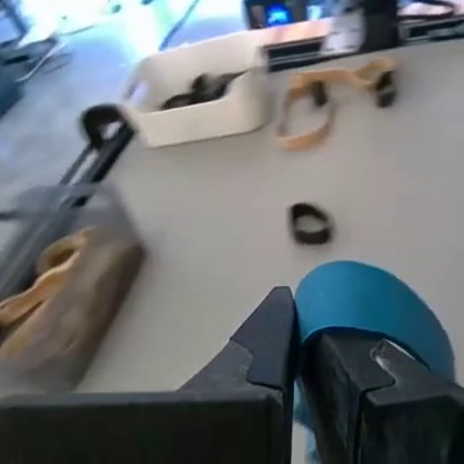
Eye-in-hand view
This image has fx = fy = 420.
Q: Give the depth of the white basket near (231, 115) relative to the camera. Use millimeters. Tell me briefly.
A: In camera coordinates, the white basket near (231, 115) has a depth of 535 millimeters.
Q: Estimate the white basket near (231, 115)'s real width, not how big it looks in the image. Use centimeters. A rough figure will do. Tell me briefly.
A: The white basket near (231, 115) is approximately 20 centimeters in width.
